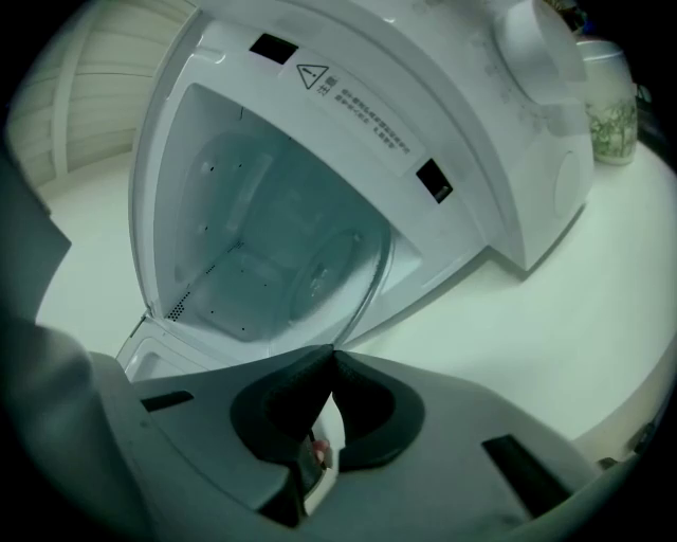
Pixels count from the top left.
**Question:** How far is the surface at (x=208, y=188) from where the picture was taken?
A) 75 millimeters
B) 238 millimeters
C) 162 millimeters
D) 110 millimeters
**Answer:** C) 162 millimeters

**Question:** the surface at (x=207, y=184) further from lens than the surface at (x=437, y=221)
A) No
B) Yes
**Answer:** B) Yes

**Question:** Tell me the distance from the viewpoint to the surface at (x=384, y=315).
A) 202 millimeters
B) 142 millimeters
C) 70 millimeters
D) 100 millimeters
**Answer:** B) 142 millimeters

